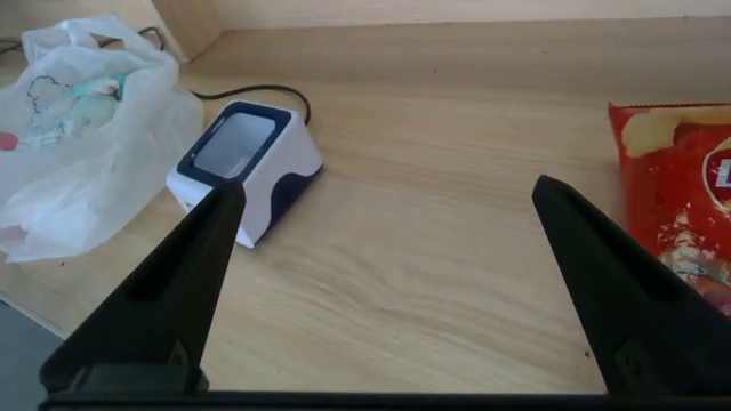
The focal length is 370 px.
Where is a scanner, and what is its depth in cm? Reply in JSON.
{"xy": [246, 171], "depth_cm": 29.7}
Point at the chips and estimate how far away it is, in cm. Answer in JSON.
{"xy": [680, 194], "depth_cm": 21.2}
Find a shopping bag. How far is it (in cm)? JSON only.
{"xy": [80, 171], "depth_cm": 34.3}
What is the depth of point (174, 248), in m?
0.086
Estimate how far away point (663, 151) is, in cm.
23.3
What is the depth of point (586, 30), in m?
0.425
